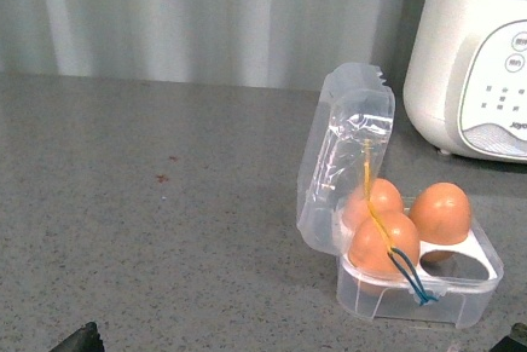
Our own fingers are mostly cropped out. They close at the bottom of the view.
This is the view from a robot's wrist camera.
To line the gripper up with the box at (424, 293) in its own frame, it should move 88 millimetres right and 93 millimetres down.
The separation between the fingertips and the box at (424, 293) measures 193 millimetres.
